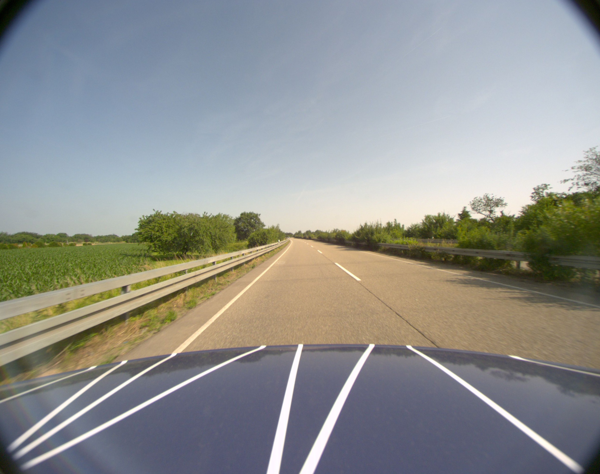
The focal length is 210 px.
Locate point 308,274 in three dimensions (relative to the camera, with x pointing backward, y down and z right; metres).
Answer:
(-9.45, 1.56, 0.34)

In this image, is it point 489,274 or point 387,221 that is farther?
point 387,221

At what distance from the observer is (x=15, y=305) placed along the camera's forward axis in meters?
10.2

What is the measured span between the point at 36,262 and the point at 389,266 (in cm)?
3793

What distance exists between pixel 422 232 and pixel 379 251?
22062 millimetres

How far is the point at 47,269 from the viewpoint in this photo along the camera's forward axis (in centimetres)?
1984

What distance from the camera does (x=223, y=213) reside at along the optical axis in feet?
254

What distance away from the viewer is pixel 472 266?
937 cm

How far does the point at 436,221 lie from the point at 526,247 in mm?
33028

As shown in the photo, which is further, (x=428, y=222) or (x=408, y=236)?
(x=408, y=236)

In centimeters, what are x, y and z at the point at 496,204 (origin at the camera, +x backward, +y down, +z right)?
(-3880, -634, 3595)

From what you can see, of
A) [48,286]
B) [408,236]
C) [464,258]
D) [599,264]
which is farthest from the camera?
[408,236]

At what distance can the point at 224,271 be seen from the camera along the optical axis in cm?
785

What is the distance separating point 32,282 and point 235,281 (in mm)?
18046

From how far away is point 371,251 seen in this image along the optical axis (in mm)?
20899

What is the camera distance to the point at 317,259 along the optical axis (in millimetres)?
15212

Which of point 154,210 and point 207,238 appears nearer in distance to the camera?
point 207,238

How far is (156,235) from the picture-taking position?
104 feet

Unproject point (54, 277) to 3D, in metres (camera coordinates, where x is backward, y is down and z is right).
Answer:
(-16.55, 2.96, -19.39)

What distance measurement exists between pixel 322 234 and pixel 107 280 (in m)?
52.0

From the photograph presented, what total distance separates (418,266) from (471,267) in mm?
2014

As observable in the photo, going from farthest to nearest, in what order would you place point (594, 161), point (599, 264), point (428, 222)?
1. point (428, 222)
2. point (594, 161)
3. point (599, 264)

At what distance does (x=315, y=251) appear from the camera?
22217 millimetres
